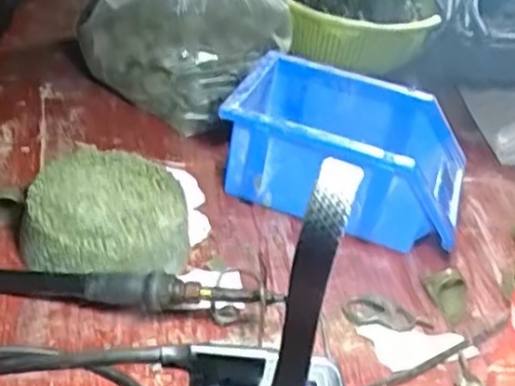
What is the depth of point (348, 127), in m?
0.512
